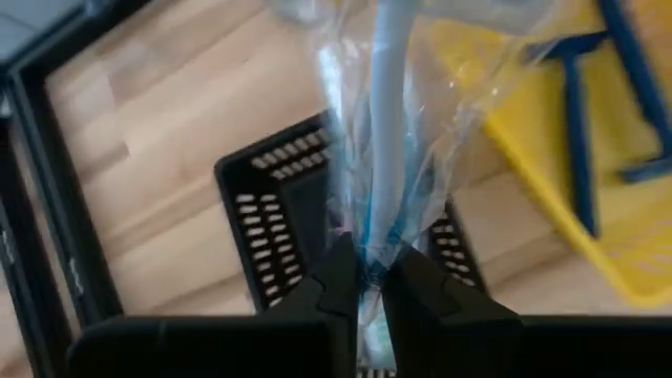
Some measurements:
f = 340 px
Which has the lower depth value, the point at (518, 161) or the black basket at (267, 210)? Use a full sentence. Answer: Depth-wise, of the point at (518, 161) and the black basket at (267, 210), the nearer is the point at (518, 161).
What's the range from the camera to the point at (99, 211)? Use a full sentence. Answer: From where the picture was taken, the point at (99, 211) is about 0.275 m away.
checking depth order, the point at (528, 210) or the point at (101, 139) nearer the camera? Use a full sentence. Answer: Between the point at (528, 210) and the point at (101, 139), the one more in the foreground is the point at (528, 210).
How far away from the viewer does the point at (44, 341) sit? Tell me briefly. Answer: The point at (44, 341) is at a depth of 0.256 m.
